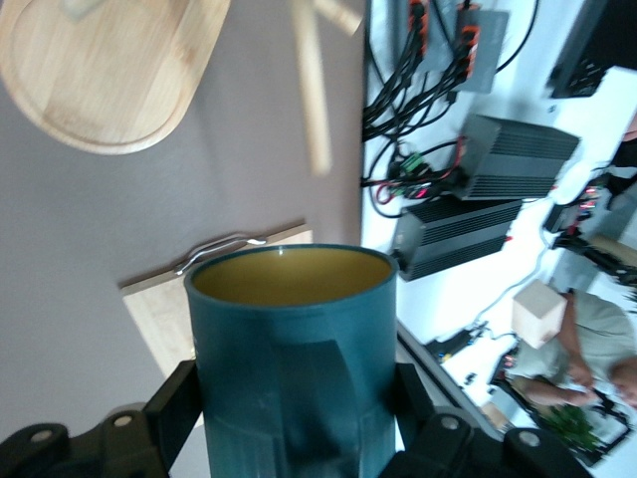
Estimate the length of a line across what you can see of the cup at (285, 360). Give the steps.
Real size ≈ 6.4 cm
Endpoints: (196, 360), (394, 360)
Apparent size = 394 - 196 = 198 px
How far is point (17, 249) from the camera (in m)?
0.360
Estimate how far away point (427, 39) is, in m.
0.411
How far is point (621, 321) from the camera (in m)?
1.545
